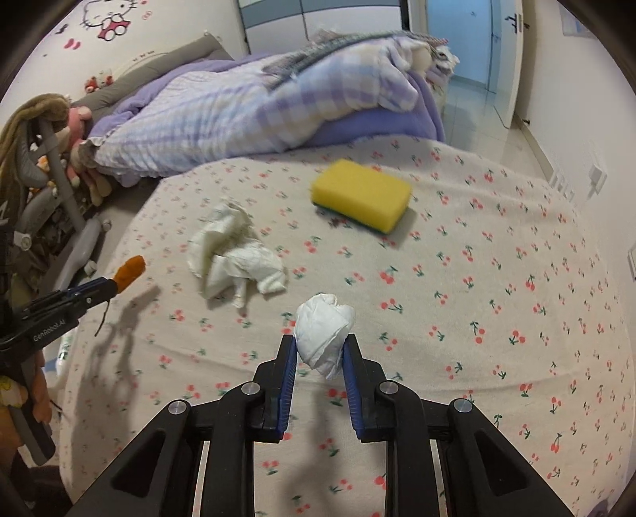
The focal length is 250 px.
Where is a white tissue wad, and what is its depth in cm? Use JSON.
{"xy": [323, 327], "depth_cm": 11.6}
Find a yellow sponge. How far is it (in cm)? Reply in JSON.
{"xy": [374, 198], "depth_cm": 20.8}
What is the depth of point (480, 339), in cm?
15.9
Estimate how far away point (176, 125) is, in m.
0.435
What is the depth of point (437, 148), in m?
0.262
